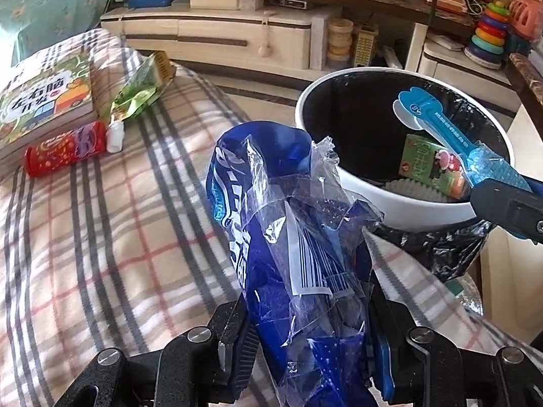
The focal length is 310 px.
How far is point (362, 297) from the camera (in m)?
0.083
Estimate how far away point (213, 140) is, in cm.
25.2
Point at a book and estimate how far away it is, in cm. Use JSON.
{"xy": [55, 102], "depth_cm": 25.8}
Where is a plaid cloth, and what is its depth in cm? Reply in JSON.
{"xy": [131, 259], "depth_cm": 17.7}
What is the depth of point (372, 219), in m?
0.098
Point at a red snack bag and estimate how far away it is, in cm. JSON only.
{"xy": [70, 147], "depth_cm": 21.7}
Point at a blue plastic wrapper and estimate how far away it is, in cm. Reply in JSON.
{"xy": [294, 227], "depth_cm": 8.4}
